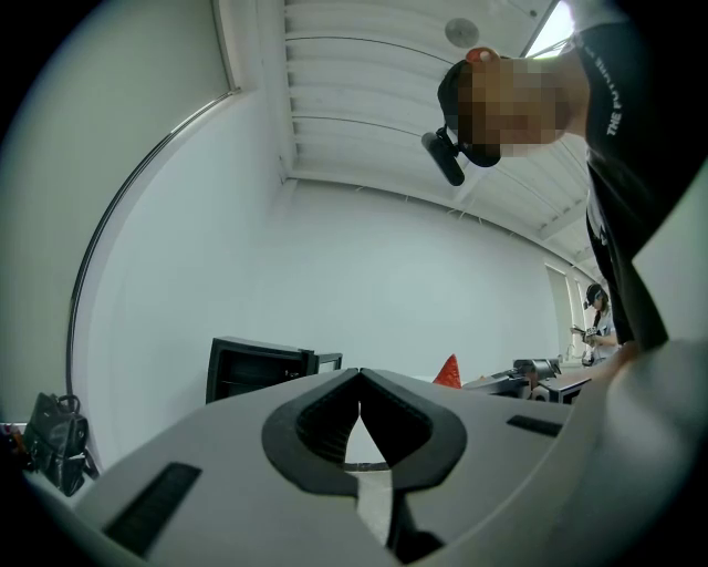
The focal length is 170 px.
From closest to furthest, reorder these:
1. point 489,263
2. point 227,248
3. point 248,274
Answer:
point 227,248 → point 248,274 → point 489,263

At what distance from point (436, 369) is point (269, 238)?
76.23 inches

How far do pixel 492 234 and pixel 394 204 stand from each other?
134.9cm

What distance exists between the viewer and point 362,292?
1.42 metres

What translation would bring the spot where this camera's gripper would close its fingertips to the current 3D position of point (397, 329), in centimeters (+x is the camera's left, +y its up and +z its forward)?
(-34.9, -32.9, 125.1)

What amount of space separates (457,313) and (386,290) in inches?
28.84

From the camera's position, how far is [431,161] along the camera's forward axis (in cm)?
143.1

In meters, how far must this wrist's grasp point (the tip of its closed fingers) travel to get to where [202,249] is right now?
1.10

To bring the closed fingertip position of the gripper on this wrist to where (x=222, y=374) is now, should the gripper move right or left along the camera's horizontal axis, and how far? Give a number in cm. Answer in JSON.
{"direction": "left", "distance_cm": 53.0}

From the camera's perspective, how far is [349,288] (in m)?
1.42

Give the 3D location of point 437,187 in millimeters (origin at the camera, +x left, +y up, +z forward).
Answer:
(-968, 1141, 1696)

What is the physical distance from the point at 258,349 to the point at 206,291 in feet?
2.02

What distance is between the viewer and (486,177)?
1.39 meters

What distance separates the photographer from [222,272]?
95.1 centimetres

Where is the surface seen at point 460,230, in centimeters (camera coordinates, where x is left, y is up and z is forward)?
(-121.9, 61.9, 170.2)

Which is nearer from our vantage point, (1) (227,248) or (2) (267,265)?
(1) (227,248)

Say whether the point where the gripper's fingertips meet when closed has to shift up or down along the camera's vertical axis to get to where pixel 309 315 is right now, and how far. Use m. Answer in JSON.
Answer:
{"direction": "down", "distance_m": 0.199}

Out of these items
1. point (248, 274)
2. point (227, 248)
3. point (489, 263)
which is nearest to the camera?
point (227, 248)

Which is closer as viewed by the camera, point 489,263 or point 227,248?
point 227,248

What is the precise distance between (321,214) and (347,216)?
0.27 meters

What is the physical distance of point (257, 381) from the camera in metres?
0.68

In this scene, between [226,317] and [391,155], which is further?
[391,155]

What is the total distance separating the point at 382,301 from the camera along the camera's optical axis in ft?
4.64

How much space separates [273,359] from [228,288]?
74.9cm

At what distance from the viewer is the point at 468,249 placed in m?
1.64

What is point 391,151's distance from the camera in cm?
141.8

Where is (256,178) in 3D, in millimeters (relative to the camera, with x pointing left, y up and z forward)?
(809, 860, 1111)
